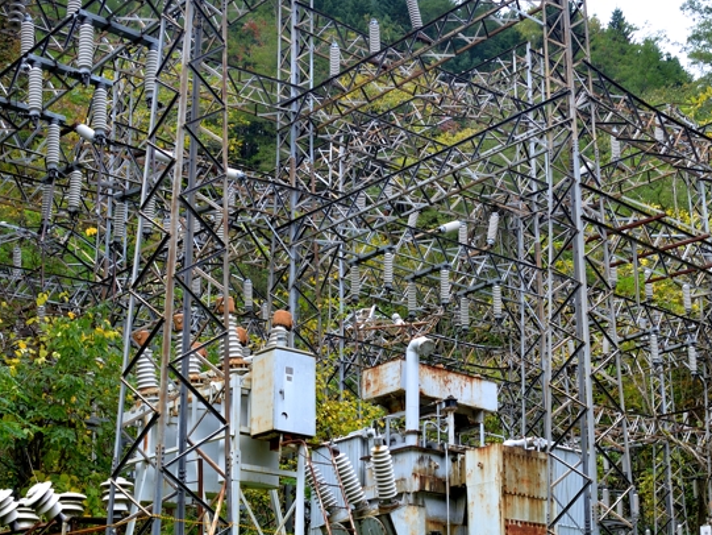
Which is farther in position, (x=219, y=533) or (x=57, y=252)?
(x=57, y=252)

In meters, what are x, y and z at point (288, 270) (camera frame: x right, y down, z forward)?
(-1.08, 0.06, 21.19)

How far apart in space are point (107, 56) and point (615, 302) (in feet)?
38.8

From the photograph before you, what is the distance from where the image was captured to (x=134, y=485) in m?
15.4

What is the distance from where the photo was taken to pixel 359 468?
56.8ft

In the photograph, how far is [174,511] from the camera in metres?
15.3

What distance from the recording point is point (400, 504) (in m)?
16.8

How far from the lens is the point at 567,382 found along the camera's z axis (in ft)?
61.8

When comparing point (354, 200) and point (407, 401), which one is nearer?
point (407, 401)

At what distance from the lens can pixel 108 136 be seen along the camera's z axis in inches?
862

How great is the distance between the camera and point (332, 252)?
23.6 m

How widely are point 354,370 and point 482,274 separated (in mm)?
4448

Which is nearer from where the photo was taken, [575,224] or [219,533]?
[219,533]

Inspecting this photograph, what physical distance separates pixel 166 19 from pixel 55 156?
5204 millimetres

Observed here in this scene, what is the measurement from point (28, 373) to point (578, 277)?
7612mm

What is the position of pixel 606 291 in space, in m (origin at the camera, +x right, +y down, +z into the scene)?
(3.72, 0.36, 18.86)

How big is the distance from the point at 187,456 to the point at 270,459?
962mm

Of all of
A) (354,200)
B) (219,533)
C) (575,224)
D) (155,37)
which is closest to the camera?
(219,533)

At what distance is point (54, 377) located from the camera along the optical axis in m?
17.9

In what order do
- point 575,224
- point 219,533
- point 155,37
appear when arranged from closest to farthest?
point 219,533
point 575,224
point 155,37

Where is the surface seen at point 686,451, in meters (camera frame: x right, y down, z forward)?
(7.05, 3.91, 26.78)

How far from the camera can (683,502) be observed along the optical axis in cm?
2680

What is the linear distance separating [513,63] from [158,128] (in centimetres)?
997
